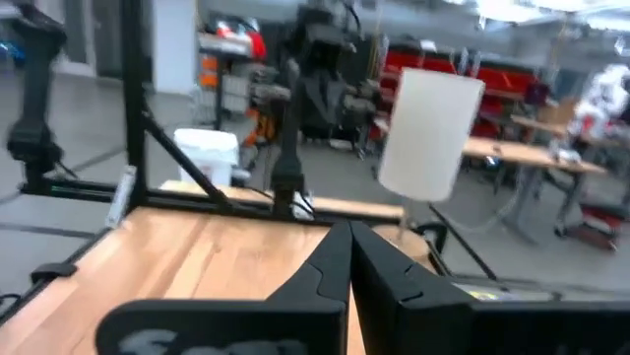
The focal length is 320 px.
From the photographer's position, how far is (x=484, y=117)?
4.28 metres

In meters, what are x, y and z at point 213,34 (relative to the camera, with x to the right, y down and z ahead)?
(-0.842, -1.186, 2.581)

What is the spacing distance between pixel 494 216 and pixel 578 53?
3.00 meters

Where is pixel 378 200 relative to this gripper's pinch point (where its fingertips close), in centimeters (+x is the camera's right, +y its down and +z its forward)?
(62.0, 19.5, 311.3)

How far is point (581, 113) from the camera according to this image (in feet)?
9.25

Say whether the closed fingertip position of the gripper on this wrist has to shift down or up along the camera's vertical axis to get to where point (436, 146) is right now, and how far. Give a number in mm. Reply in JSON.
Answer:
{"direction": "up", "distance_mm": 83}

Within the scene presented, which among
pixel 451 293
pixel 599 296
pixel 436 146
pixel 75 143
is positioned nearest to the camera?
pixel 451 293

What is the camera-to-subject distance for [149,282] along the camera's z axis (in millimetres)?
551

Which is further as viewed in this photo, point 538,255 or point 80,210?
point 538,255

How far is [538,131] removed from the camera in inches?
137.98

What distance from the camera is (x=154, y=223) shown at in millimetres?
733

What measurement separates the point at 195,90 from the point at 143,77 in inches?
83.72

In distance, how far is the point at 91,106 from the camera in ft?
15.69

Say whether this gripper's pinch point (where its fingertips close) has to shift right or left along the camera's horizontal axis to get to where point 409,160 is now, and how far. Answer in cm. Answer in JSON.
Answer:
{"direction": "right", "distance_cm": 17.8}

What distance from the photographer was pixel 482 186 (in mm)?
4214

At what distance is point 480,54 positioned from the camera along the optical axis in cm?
467.5

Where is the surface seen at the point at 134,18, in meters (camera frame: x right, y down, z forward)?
(-0.372, -0.330, 0.645)

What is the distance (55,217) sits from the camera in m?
2.14

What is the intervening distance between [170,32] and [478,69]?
4868mm

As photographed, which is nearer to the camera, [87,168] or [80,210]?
[80,210]

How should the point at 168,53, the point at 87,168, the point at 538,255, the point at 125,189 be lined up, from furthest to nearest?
the point at 168,53, the point at 87,168, the point at 538,255, the point at 125,189

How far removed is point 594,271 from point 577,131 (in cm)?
121.7

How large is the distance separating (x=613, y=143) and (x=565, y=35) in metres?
2.58

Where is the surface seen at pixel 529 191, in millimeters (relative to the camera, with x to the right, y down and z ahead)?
(2091, 120, 3096)

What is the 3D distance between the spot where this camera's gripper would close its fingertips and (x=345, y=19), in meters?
0.42

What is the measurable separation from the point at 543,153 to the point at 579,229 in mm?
876

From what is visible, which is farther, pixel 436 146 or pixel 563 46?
pixel 563 46
